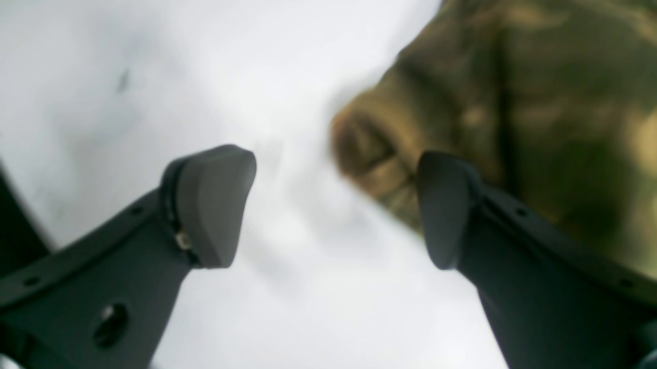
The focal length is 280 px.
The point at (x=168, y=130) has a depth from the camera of 0.176 metres.
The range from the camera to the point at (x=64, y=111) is 0.173 metres.
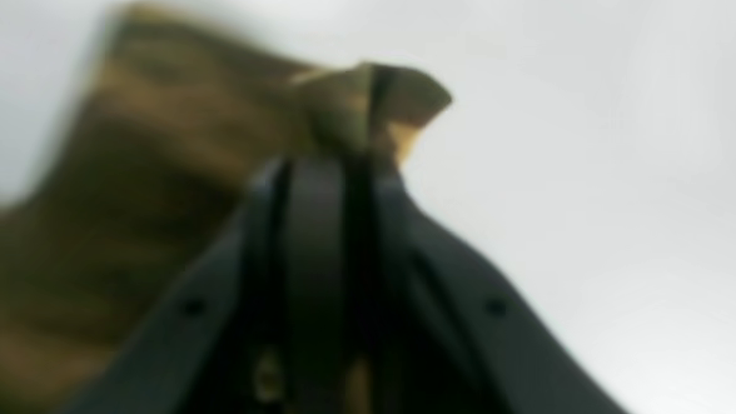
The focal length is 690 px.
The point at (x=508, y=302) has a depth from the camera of 0.084 metres.
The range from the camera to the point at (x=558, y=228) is 0.198 metres.
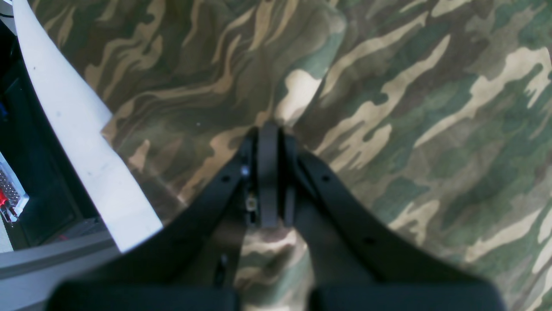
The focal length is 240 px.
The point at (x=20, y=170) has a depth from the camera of 0.522 metres.
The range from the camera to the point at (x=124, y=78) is 0.189 metres.
